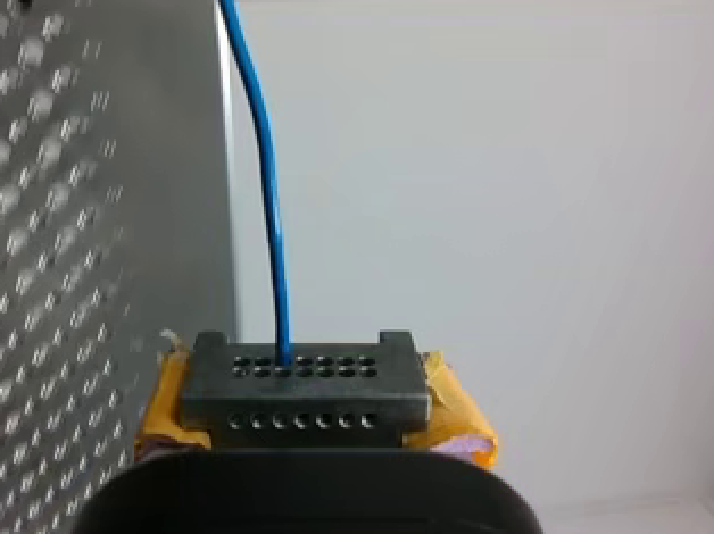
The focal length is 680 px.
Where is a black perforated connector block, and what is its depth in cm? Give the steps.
Pixel: (346, 398)
Endpoints: (183, 389), (426, 389)
Span in pixels = 426 − 183 = 243 px
True span ≈ 4.0 cm
Distance from the camera = focal length × true span ÷ span in pixels = 680 × 4.0 ÷ 243 = 11.2 cm
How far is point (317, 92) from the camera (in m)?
0.819
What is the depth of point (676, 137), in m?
1.064
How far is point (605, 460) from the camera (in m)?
1.364
